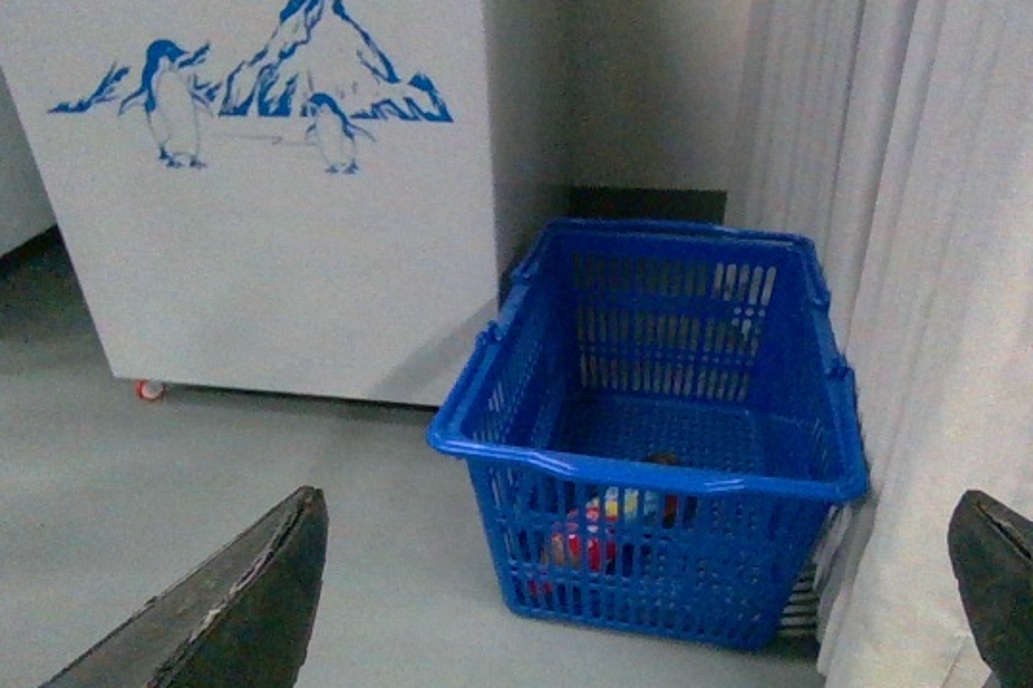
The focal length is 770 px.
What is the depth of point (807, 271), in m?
0.785
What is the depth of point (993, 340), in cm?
40.1
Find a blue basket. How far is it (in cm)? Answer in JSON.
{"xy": [652, 345], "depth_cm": 95.6}
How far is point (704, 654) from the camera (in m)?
0.703
